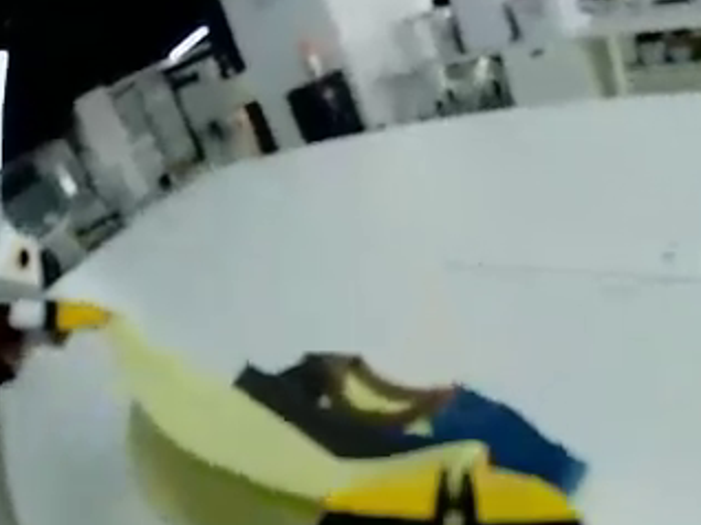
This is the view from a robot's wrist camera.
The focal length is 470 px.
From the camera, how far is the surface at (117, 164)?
roughly 17.7 feet
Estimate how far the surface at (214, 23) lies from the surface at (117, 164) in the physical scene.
roughly 10.1 feet
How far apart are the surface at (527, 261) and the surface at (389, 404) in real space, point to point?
roughly 0.7 feet
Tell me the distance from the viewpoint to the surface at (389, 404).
roughly 1.2 feet
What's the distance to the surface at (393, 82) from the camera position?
roughly 9.5 feet
